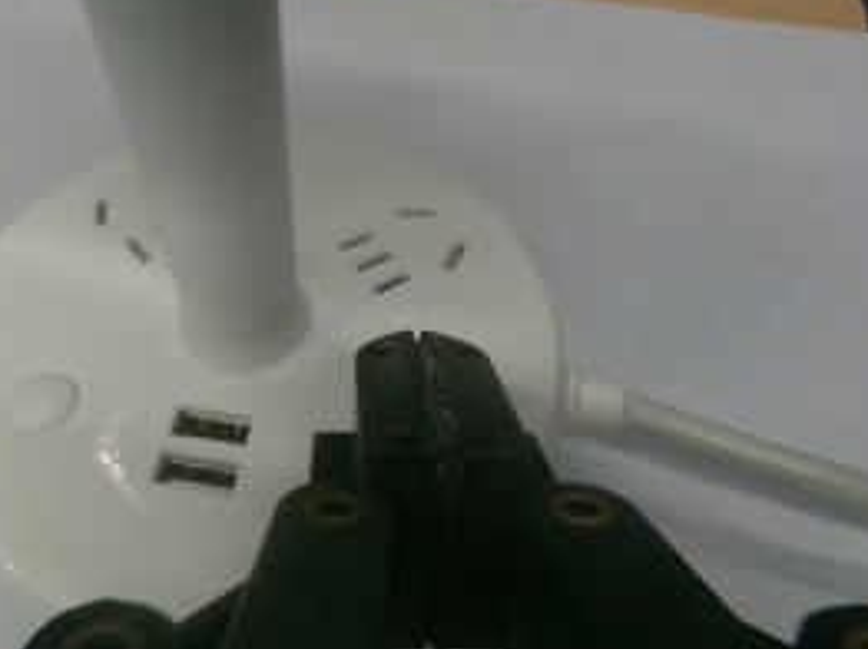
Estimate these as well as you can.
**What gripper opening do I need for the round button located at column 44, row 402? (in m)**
0.012 m

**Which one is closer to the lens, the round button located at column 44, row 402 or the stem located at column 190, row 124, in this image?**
the stem

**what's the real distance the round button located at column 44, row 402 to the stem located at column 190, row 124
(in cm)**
6.2 cm

